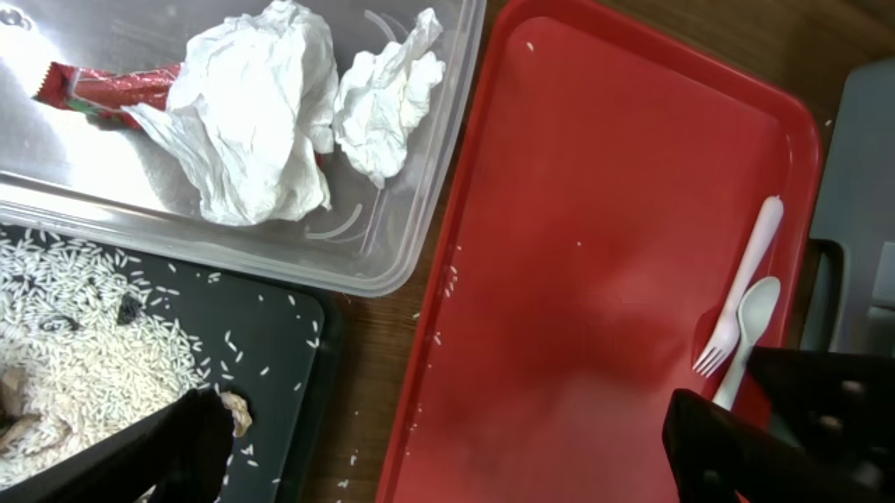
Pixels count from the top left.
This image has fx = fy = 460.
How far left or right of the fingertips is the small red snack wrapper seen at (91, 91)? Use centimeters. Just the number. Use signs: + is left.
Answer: +17.8
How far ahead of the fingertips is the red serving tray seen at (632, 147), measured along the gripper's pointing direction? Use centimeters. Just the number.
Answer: 26.8
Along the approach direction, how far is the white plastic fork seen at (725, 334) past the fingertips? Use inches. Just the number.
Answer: 8.5
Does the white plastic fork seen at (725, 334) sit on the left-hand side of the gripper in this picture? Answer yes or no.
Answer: No.
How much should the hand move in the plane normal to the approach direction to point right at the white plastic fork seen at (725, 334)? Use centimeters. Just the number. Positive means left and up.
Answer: [-21.6, -13.9]
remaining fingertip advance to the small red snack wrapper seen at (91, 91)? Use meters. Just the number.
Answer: 0.166
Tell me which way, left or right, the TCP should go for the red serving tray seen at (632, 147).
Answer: right
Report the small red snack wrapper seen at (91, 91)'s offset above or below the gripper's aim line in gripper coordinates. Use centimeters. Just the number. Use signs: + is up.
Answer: +4.6
